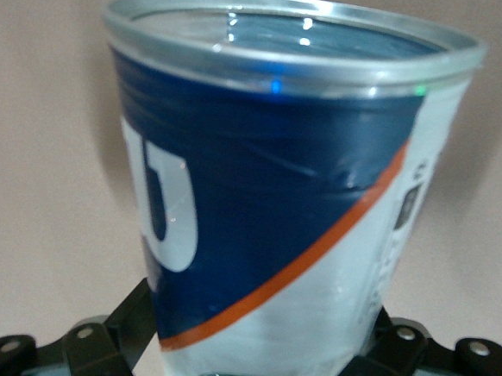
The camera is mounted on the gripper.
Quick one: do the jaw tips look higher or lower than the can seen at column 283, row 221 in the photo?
In the photo, the jaw tips appear lower than the can seen at column 283, row 221.

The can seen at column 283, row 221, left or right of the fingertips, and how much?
My estimate is 12 mm right.

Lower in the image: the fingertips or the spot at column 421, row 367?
The spot at column 421, row 367 is lower in the image.

